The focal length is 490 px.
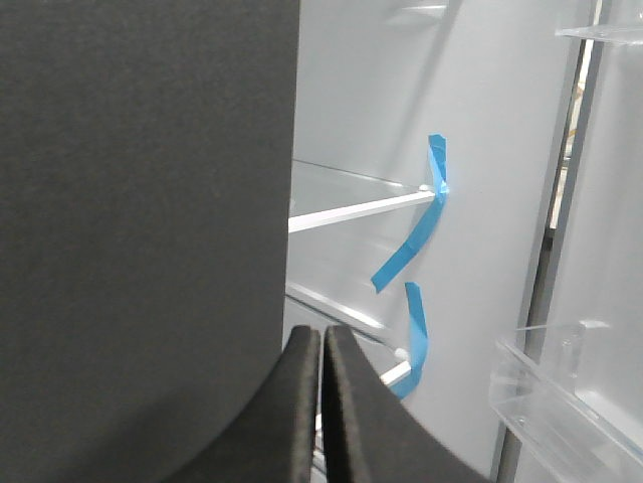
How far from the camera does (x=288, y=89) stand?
25.2 cm

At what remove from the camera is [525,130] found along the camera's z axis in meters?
0.506

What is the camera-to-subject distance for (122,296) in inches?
8.30

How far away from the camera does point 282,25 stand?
0.240 metres

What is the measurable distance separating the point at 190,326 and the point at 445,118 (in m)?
0.419

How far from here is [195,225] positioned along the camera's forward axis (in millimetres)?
230

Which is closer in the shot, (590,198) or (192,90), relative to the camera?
(192,90)

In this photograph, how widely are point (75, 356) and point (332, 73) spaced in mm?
553

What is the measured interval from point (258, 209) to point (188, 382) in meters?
0.095

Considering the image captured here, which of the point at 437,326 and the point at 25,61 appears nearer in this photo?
the point at 25,61

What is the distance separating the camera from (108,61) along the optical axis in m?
0.181

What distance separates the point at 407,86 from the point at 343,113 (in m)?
0.106

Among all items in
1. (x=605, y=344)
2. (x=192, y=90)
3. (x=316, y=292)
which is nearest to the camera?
(x=192, y=90)

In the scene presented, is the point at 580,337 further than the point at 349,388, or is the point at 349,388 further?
the point at 580,337

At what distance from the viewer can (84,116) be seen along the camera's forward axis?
7.10 inches

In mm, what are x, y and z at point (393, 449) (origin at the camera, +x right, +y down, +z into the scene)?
(10, 31, 68)

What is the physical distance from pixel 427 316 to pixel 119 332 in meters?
0.463

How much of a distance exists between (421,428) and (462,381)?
56.7 centimetres

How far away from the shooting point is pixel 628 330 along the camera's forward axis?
1.346 feet

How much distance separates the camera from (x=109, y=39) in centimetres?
18.1

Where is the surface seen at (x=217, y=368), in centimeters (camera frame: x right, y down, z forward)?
(-5.6, 7.9, 26.6)

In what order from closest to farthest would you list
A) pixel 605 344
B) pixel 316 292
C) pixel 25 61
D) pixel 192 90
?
pixel 25 61 < pixel 192 90 < pixel 605 344 < pixel 316 292

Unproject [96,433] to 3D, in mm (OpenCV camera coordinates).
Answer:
(-99, 93, 221)
